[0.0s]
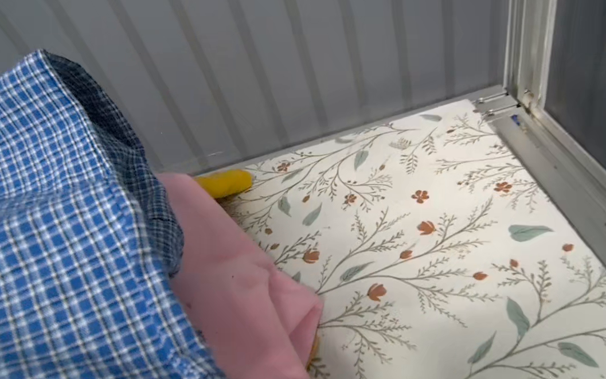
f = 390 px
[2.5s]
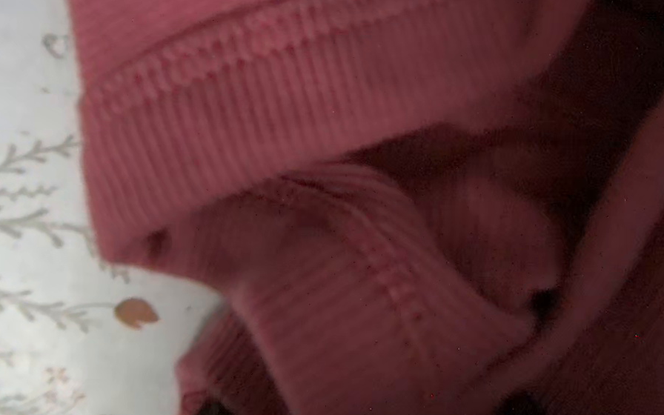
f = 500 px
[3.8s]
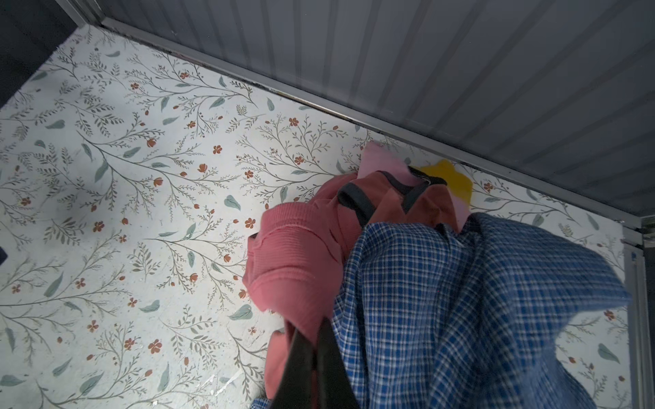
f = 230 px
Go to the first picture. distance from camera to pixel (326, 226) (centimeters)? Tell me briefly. Depth: 37.3 centimeters.
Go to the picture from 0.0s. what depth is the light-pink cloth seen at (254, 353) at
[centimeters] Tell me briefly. The depth is 21.3 centimeters.
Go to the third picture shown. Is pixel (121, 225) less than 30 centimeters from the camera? no
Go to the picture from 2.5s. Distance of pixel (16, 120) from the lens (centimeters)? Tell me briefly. It's about 7.7 centimeters away.
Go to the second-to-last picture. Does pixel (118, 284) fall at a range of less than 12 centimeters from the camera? yes
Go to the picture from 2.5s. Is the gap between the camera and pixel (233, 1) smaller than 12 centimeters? yes
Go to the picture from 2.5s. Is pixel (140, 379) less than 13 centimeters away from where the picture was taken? yes
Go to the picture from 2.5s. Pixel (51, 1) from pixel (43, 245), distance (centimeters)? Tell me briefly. 3.6 centimeters or so.
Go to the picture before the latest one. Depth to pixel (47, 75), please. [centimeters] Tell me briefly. Roughly 7.6 centimeters from the viewpoint.
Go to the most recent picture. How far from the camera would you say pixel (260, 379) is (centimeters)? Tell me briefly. Estimated at 31.1 centimeters.
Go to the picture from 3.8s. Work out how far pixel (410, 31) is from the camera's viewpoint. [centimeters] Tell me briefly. 30.8 centimeters from the camera.
